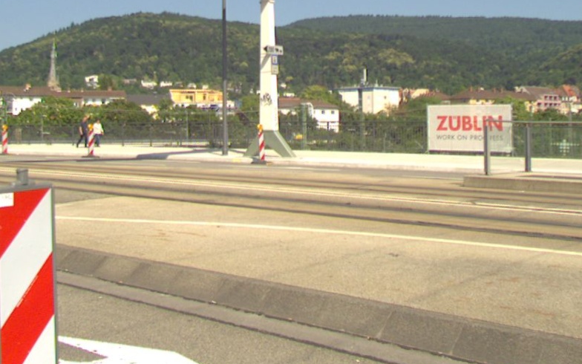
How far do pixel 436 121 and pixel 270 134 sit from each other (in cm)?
655

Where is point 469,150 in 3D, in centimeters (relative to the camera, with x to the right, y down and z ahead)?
(678, -121, 2870)

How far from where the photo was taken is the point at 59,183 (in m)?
14.9

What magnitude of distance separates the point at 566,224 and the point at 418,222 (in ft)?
5.47

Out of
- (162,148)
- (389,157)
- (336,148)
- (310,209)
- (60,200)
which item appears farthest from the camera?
(162,148)

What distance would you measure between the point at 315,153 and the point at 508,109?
897cm

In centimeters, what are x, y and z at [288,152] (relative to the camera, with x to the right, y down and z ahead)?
(-13, -113, 2863)

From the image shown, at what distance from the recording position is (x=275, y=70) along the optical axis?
94.9 feet

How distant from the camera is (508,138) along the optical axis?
91.1ft

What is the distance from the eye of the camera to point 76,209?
1025 centimetres

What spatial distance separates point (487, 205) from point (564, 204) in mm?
1379

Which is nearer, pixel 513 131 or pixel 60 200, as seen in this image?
pixel 60 200

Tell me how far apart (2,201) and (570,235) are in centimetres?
802

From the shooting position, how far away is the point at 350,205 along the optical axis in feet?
35.2

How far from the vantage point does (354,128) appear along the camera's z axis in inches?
1260

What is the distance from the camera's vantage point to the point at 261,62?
28.9 m

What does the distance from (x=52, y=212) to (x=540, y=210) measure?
254 inches

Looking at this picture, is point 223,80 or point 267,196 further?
point 223,80

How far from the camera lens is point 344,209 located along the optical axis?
10203mm

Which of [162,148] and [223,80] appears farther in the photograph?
[162,148]

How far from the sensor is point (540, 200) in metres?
11.5

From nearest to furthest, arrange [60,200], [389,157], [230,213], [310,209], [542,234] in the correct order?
[542,234] → [230,213] → [310,209] → [60,200] → [389,157]

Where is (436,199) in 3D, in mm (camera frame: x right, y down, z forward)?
(2184, 244, 11439)
